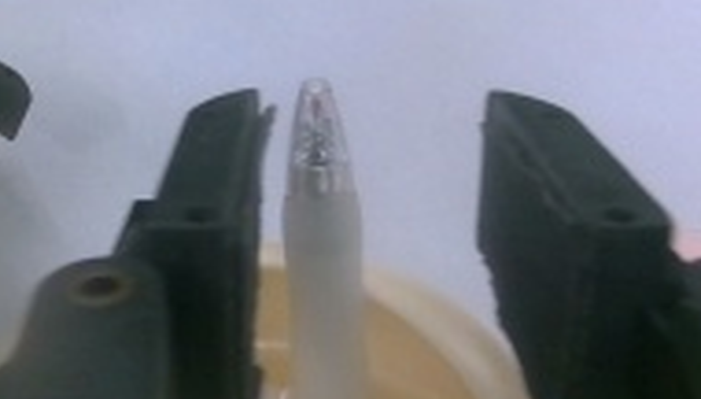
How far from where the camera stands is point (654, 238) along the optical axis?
7.4 centimetres

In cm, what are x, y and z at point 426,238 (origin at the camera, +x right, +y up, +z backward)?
(2.3, -1.1, -25.5)

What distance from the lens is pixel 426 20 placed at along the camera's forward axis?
1.097ft

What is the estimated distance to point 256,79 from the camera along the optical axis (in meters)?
0.318

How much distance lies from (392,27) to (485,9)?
40mm

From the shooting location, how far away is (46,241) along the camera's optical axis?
269mm

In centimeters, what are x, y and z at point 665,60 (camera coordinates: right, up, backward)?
(11.7, 5.2, -30.2)

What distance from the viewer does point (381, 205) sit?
0.873 ft

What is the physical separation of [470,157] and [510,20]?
0.083m

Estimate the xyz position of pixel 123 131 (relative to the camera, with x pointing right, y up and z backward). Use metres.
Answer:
(-0.088, 0.027, -0.306)

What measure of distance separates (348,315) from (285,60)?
0.235 metres

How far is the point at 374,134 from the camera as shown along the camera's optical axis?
0.289 meters

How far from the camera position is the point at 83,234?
0.270m

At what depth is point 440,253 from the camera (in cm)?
25.1

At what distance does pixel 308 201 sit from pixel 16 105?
19.6cm

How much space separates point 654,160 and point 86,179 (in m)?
0.196

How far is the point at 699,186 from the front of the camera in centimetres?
26.0
